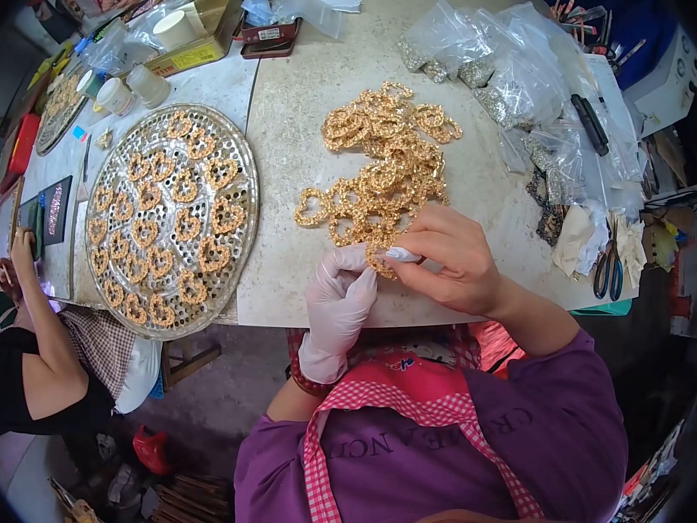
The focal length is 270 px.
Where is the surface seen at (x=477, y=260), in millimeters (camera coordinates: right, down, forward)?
(98, -1, 186)

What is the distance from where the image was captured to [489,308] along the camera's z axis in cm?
22.1

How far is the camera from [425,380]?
278mm

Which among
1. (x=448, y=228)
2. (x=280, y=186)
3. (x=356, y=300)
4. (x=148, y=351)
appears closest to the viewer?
(x=448, y=228)

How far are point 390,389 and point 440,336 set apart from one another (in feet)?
0.79

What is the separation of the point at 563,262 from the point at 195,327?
21.56 inches

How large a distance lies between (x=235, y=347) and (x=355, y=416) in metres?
0.97

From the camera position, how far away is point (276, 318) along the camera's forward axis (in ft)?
1.04

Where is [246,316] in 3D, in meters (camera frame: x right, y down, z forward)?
(-0.128, 0.069, 0.317)

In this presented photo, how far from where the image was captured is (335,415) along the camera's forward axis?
10.67 inches

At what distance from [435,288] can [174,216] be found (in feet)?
1.14

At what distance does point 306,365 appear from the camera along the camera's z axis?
11.53 inches

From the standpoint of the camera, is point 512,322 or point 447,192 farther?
point 447,192

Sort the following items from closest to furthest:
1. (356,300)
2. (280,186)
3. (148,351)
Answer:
(356,300) < (280,186) < (148,351)

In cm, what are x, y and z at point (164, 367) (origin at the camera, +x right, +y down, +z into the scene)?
(-54.9, 31.6, 61.6)

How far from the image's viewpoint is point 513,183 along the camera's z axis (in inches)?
12.98

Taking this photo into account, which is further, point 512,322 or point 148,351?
point 148,351

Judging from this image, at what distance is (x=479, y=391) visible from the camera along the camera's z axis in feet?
0.80

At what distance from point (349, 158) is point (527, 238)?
277 mm

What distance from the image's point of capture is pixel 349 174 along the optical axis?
0.33 metres

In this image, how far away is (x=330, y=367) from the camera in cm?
27.8

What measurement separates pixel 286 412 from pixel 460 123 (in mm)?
497

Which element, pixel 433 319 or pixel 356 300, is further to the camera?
pixel 433 319
